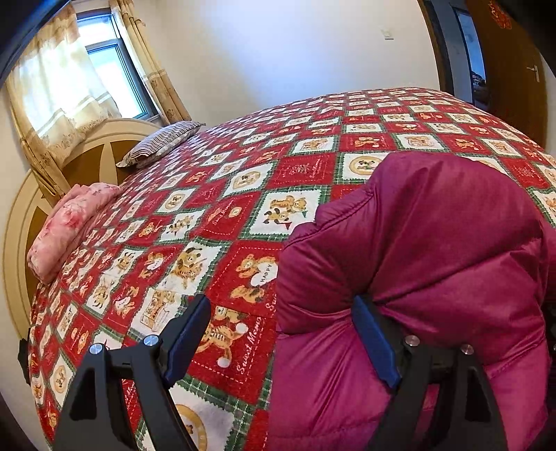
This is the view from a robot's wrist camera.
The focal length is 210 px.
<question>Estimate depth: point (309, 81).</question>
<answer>By my estimate, point (309, 81) is 1552 mm from the camera.</answer>
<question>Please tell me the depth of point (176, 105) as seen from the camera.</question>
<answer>The image puts point (176, 105) at a depth of 1434 mm.</answer>
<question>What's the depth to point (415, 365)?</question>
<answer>The scene depth at point (415, 365) is 53 mm.</answer>
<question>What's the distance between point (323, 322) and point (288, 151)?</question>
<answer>The distance of point (323, 322) from point (288, 151) is about 343 mm.</answer>
